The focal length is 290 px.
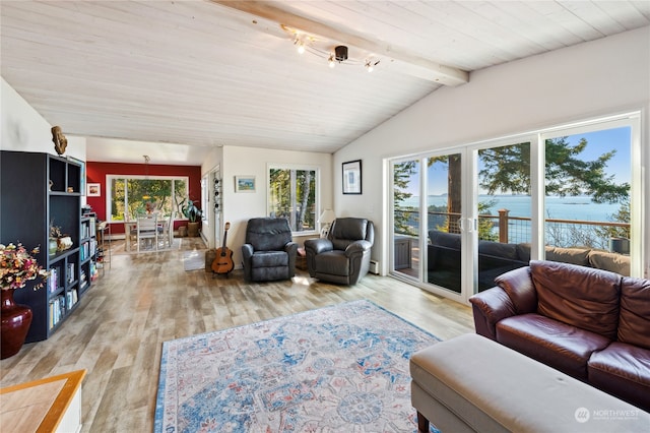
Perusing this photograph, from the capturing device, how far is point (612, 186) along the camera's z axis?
2455mm

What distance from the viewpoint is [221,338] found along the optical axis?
2.66 metres

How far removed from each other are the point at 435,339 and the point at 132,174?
32.6ft

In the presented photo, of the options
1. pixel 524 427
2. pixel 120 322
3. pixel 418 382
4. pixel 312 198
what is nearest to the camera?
pixel 524 427

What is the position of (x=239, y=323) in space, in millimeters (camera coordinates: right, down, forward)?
(-901, 1125, 3008)

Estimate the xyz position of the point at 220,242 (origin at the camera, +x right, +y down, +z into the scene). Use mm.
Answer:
(-2031, 505, 5590)

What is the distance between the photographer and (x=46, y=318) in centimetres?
265

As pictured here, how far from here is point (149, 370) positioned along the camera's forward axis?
2193mm

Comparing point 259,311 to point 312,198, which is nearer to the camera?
point 259,311

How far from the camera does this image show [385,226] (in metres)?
4.76

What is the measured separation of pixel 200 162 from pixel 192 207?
150 cm

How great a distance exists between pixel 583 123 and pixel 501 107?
0.76 meters

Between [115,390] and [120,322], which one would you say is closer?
[115,390]

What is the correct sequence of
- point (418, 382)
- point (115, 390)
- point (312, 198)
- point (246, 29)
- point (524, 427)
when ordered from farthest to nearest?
1. point (312, 198)
2. point (246, 29)
3. point (115, 390)
4. point (418, 382)
5. point (524, 427)

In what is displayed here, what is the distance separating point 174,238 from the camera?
9242 mm

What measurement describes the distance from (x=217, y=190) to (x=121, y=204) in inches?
203

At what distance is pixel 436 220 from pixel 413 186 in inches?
24.7

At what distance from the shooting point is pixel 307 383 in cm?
202

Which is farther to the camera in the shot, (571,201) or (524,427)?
(571,201)

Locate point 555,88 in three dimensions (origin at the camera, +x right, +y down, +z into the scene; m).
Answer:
(2.13, -1.18, 2.65)

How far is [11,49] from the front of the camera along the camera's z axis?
2.47 metres

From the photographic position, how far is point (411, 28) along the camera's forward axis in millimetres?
2449

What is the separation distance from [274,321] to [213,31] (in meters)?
2.79
